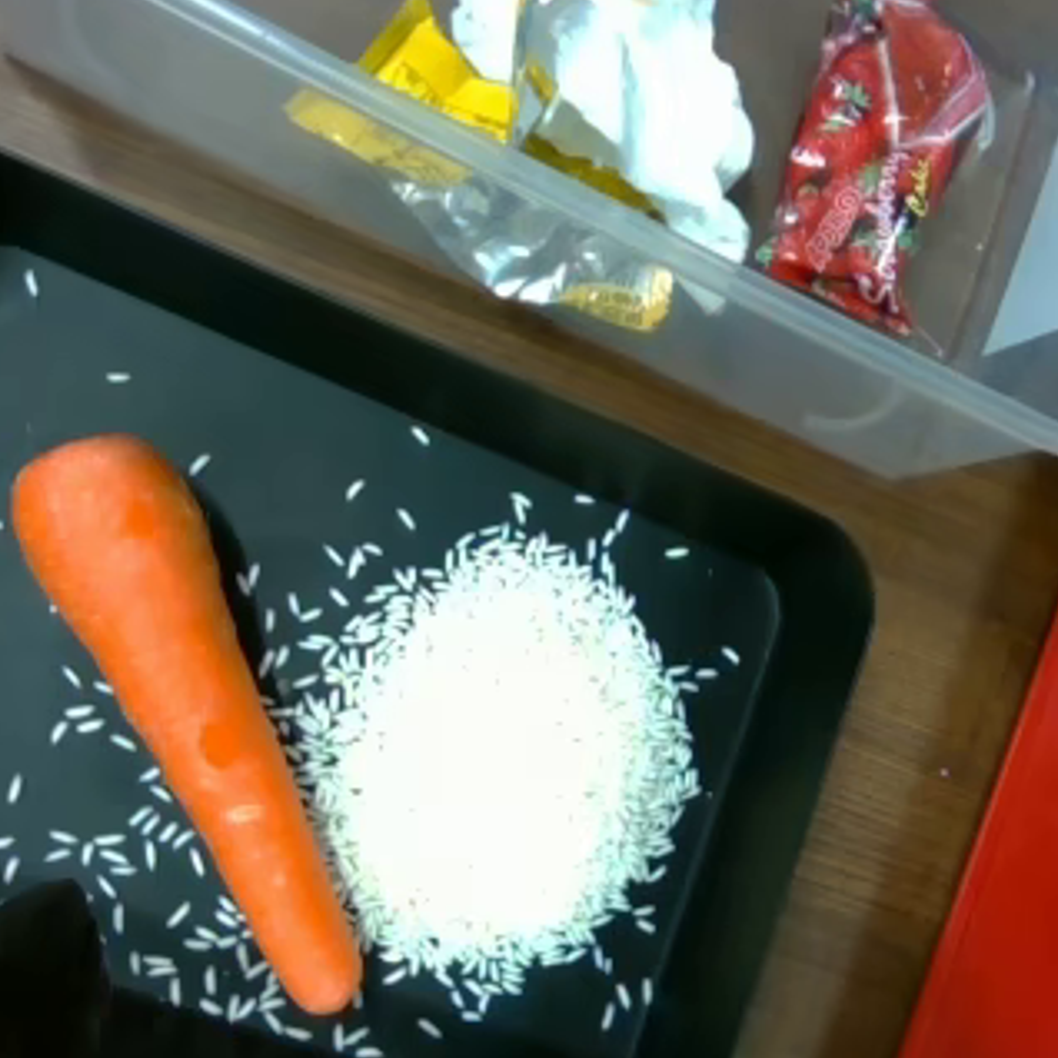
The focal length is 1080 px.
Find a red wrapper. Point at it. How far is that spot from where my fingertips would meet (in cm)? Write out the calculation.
Where the fingertips would meet: at (622, 938), depth ≈ 9.5 cm
Red wrapper: at (893, 108), depth ≈ 31.9 cm
Forward = object depth - fingertip depth = 31.9 - 9.5 = 22.4 cm
Right of the fingertips ≈ 7.8 cm
Down from the fingertips ≈ -16.7 cm
Distance = sqrt(forward^2 + right^2 + down^2) = sqrt(22.4^2 + 7.8^2 + (-16.7)^2) = 29.0 cm
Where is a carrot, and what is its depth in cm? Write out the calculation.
Location: (111, 530)
Opposite edges: (60, 448), (349, 923)
Size in the image = sqrt((349 - 60)^2 + (923 - 448)^2) = 556 px
True size ≈ 13.3 cm
Distance from the camera = focal length * true size / size in the image = 1080 * 13.3 / 556 = 25.8 cm
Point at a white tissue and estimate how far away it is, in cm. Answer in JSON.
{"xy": [650, 118], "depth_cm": 28.8}
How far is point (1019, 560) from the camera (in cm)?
35.0
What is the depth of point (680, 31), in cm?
30.1
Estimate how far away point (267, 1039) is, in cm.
27.2
